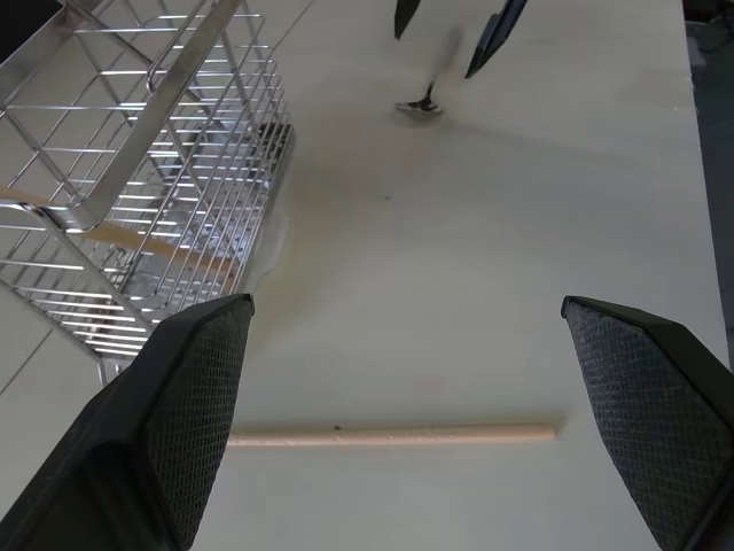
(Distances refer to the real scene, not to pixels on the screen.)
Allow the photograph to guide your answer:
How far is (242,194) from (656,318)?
0.27m

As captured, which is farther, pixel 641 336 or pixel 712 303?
pixel 712 303

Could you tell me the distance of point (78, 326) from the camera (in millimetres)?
238

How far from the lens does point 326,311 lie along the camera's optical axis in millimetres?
274

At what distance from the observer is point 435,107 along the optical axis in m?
0.37

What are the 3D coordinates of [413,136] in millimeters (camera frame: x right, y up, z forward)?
(36, 110, 356)

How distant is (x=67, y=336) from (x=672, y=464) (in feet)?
0.83

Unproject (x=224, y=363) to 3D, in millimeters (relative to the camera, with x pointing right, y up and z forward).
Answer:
(-26, -16, 83)

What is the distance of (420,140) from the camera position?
0.35m

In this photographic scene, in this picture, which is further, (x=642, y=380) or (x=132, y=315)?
(x=132, y=315)

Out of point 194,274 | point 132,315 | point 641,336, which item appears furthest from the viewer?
point 194,274

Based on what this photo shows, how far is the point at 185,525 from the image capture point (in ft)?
0.22

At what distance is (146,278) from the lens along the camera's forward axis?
0.26m

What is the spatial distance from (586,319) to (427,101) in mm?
321

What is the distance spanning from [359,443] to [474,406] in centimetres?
6.1

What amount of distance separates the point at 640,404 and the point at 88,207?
0.16 metres

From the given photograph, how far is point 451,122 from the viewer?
36.1 cm

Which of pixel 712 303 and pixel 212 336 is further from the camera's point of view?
pixel 712 303

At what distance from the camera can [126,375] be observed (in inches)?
2.53

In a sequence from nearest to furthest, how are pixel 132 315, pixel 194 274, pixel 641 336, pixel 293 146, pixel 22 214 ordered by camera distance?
pixel 641 336 < pixel 22 214 < pixel 132 315 < pixel 194 274 < pixel 293 146

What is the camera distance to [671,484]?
0.220ft

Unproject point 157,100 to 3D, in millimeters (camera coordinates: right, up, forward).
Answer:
(-83, 71, 181)
